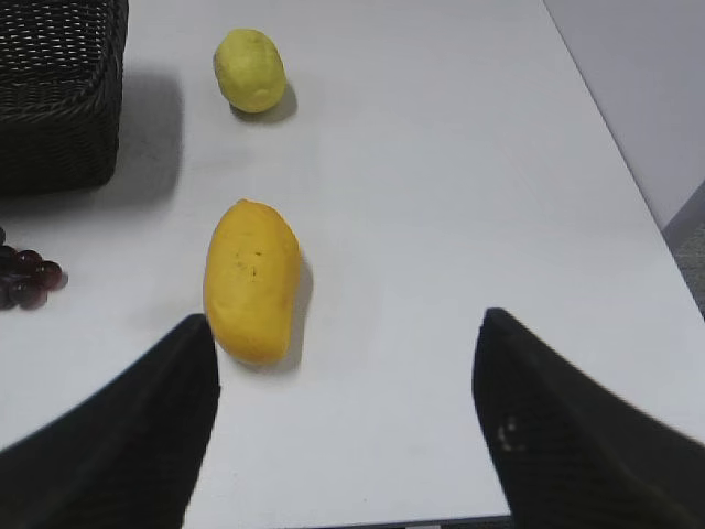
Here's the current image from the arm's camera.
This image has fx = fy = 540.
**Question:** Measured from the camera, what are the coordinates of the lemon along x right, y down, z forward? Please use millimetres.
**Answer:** (-83, -139, 432)

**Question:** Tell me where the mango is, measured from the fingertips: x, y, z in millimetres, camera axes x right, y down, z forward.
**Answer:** (-57, -4, 188)

